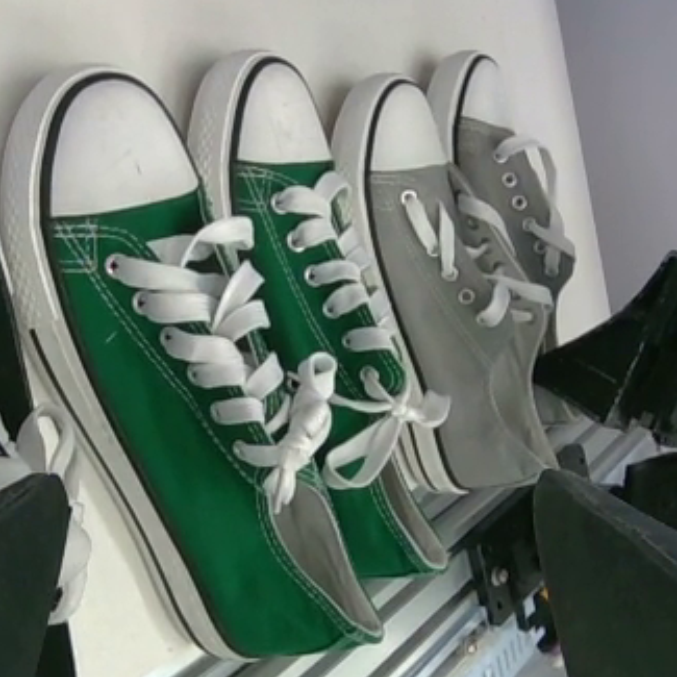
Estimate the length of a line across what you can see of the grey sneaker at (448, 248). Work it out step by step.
True size ≈ 24.2 cm
Opposite edges: (401, 78), (514, 483)
Size in pixels = √((514 − 401)² + (483 − 78)²) = 420 px
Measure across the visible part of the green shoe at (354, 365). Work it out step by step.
True size ≈ 25.3 cm
Opposite edges: (233, 57), (434, 569)
Size in pixels = √((434 − 233)² + (569 − 57)²) = 550 px
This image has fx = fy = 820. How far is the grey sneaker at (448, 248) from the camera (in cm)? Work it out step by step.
Distance from the camera = focal length × true size / size in pixels = 820 × 24.2 / 420 = 47.2 cm
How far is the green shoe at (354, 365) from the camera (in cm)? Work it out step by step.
Distance from the camera = focal length × true size / size in pixels = 820 × 25.3 / 550 = 37.7 cm
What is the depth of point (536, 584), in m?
0.598
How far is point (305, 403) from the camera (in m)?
0.313
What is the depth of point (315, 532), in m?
0.340
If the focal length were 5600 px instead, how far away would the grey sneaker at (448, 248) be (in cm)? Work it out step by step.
Distance from the camera = focal length × true size / size in pixels = 5600 × 24.2 / 420 = 322.7 cm
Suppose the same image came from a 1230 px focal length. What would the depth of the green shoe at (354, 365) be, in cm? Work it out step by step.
Distance from the camera = focal length × true size / size in pixels = 1230 × 25.3 / 550 = 56.6 cm
